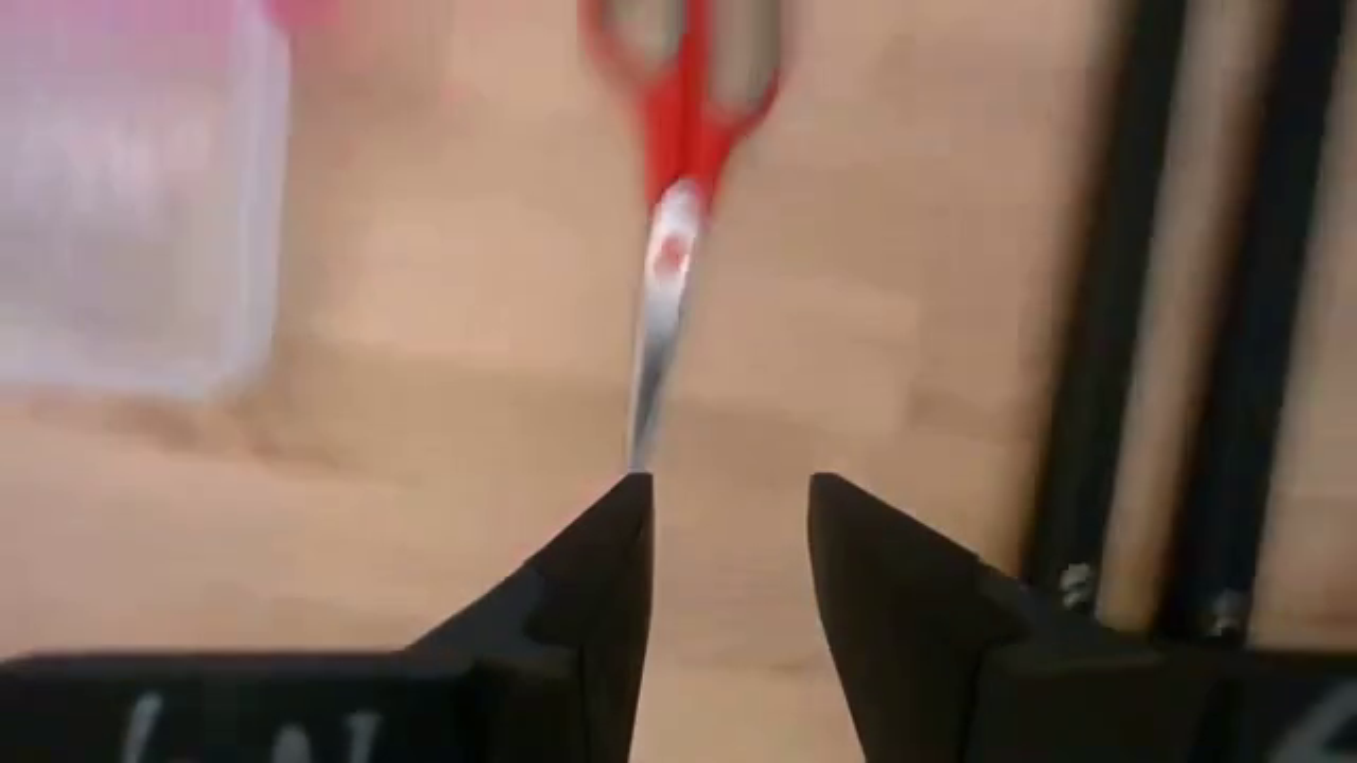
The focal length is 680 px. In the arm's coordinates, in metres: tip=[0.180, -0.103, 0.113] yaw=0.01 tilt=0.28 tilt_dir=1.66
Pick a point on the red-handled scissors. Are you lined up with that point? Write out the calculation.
Red-handled scissors: at (683, 128)
Spot straight below the gripper: (711, 404)
Gap right in the picture ≈ -0.010 m
Gap up in the picture ≈ 0.091 m
Picture right, in the arm's axes = (cos(yaw), sin(yaw)) = (cos(0.01), sin(0.01)) = (1.000, 0.010)
Picture up, in the arm's axes = (-sin(yaw), cos(yaw)) = (-0.010, 1.000)
Move = gap right · picture right + gap up · picture up = -0.010 · (1.000, 0.010) + 0.091 · (-0.010, 1.000) = (-0.011, 0.091) m
Target = tip + move = (0.180, -0.103) + (-0.011, 0.091) = (0.169, -0.012) m
Distance to move = √((-0.011)² + 0.091²) = 0.092 m
Lined up (within 0.02 m)? 0.092 ≥ 0.02, so no
